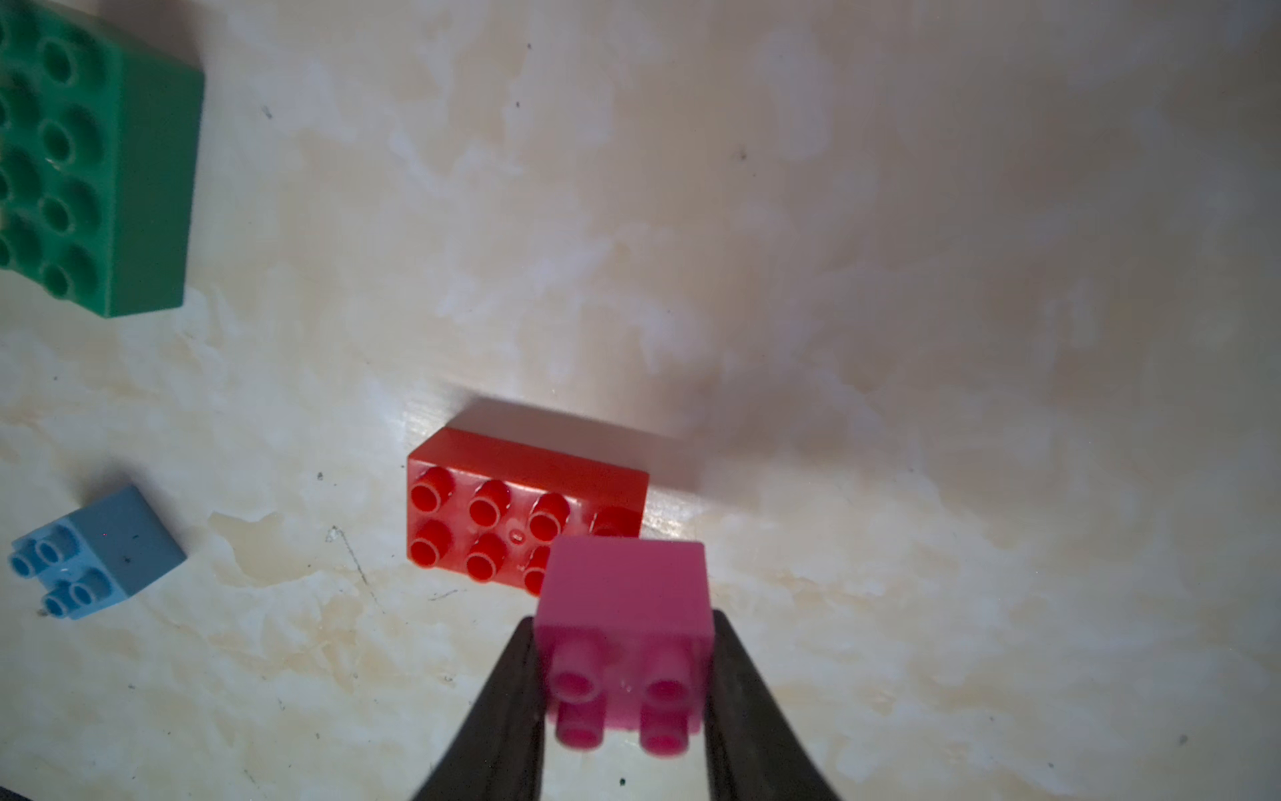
Input: How much is the width of the pink square brick at <624, 605>?
Output: Roughly 31 mm.
Input: Please estimate how far the pink square brick at <624, 605> lies from the small square dark blue brick at <104, 549>.
Output: Roughly 186 mm.
Input: Which is closer to the camera if you compare the small square dark blue brick at <104, 549> and the pink square brick at <624, 605>?
Output: The pink square brick.
